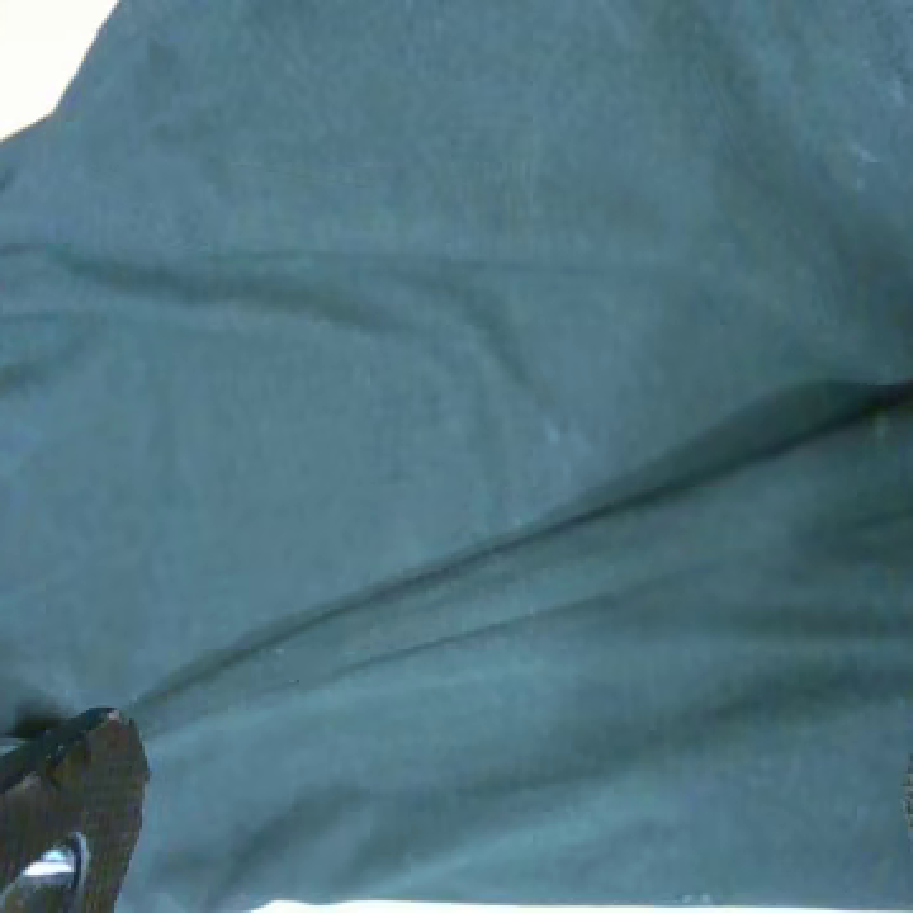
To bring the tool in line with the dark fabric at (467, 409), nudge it left.
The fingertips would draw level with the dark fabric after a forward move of one hundred sixty millimetres.
